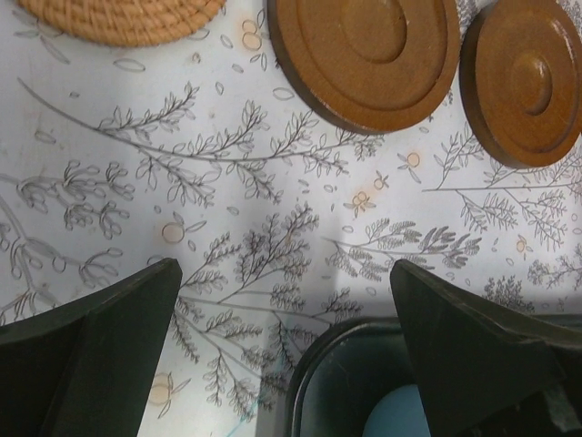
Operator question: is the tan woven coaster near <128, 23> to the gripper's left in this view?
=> yep
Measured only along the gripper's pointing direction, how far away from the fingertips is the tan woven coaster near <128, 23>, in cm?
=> approximately 6.4 cm
